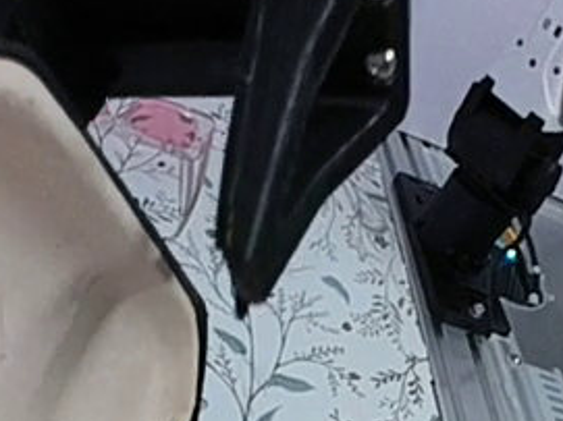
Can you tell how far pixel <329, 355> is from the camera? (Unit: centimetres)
41.6 cm.
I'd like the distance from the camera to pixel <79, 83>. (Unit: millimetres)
173 mm.
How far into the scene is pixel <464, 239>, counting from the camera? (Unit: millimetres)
545 mm.
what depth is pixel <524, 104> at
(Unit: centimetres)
47.8 cm.
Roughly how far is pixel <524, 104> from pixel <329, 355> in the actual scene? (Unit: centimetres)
22.5 cm.
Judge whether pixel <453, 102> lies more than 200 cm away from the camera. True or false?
False.
